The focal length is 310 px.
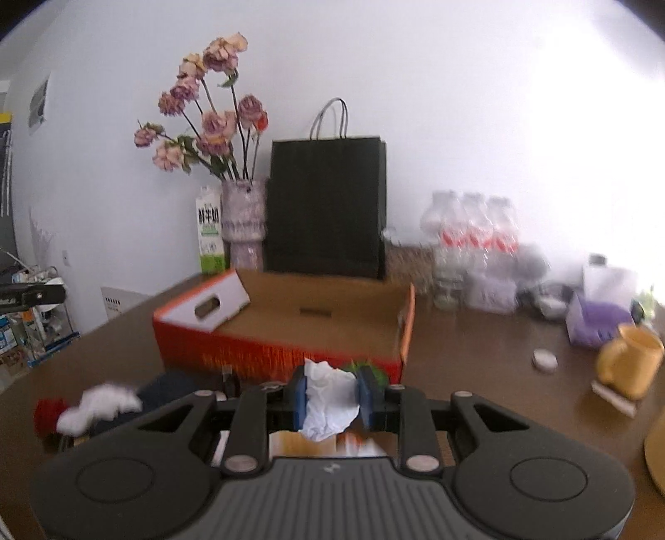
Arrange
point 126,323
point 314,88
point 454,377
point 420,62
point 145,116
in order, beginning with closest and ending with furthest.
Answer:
point 454,377
point 126,323
point 420,62
point 314,88
point 145,116

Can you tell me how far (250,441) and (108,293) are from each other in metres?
1.47

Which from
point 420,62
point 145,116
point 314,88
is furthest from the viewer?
point 145,116

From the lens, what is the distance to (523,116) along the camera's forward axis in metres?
0.51

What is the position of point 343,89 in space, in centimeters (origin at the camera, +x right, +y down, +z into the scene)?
(2.5, -49.9, 61.2)

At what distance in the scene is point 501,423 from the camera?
72 millimetres

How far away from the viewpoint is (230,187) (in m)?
0.65

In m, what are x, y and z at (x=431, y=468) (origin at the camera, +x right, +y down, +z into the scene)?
(0.020, 0.034, 0.054)

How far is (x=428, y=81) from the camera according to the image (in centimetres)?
55.0

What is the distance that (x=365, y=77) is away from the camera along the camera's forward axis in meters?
0.59

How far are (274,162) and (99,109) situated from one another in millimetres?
1003

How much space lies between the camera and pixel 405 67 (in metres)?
0.55

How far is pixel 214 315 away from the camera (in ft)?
1.59

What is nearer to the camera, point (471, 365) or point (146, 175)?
point (471, 365)

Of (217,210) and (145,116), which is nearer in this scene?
(217,210)

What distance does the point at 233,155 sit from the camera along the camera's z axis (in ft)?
2.17

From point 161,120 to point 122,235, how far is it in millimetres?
477

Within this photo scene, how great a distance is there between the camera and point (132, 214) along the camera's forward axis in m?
0.94

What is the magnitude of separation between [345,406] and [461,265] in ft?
1.89

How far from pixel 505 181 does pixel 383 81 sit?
0.36 m

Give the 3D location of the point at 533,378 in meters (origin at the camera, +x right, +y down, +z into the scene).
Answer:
(0.276, 0.109, 0.353)

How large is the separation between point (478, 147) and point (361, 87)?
11.93 inches

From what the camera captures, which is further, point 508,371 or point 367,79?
point 367,79
